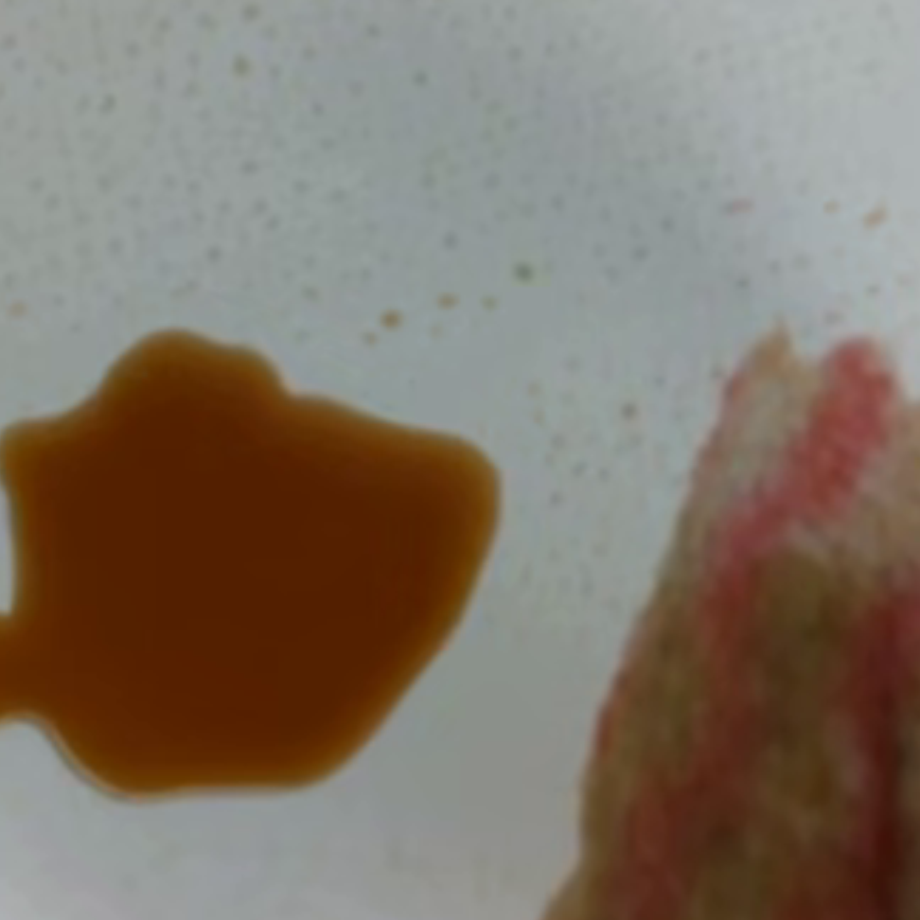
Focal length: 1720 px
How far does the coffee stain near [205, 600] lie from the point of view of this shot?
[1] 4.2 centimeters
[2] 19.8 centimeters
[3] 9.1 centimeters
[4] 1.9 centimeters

[2]

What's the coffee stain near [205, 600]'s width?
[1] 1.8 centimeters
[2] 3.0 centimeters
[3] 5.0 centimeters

[3]

